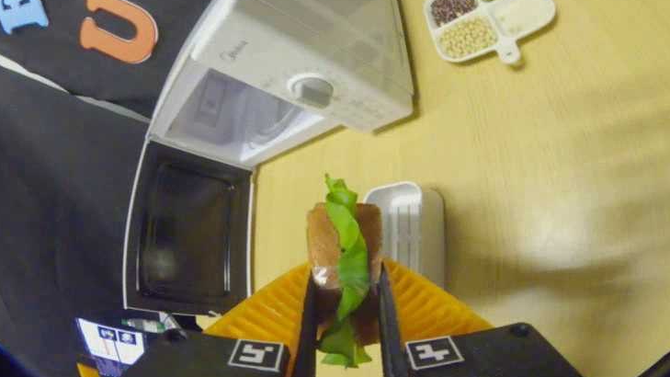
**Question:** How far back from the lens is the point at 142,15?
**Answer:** about 0.540 metres

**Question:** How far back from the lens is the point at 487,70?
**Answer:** about 0.270 metres

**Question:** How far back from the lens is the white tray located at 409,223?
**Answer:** about 0.286 metres

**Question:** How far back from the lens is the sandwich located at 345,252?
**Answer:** about 0.124 metres

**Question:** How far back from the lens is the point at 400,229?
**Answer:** about 0.294 metres

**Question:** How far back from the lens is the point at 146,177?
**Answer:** about 0.429 metres

